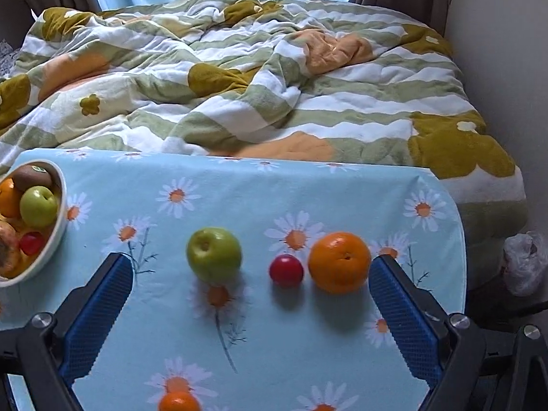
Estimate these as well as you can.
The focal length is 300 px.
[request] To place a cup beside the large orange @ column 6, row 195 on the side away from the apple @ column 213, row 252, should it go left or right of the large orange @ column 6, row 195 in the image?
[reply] left
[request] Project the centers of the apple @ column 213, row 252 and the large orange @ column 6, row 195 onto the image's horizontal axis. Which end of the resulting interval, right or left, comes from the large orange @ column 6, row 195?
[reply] left
